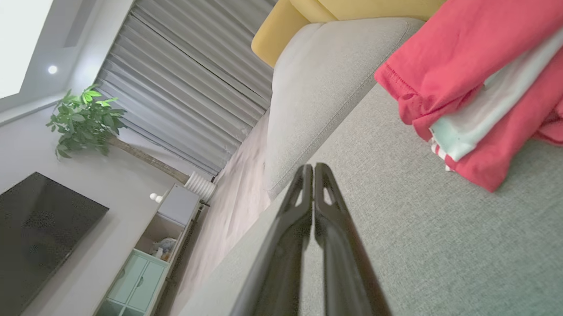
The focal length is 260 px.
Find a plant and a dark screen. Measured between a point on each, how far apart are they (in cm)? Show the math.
Plant: at (84, 119), depth: about 282.7 cm
Dark screen: at (18, 237), depth: about 183.4 cm
Offset across the image: about 104.2 cm
Depth offset = 282.7 - 183.4 = 99.3 cm
Total distance = sqrt(offset across the image^2 + depth offset^2) = sqrt(104.2^2 + 99.3^2) = 143.9 cm
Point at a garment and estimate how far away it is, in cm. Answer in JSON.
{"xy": [528, 35], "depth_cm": 13.9}
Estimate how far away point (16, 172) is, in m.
2.231
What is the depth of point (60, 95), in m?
3.311
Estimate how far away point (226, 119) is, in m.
3.813
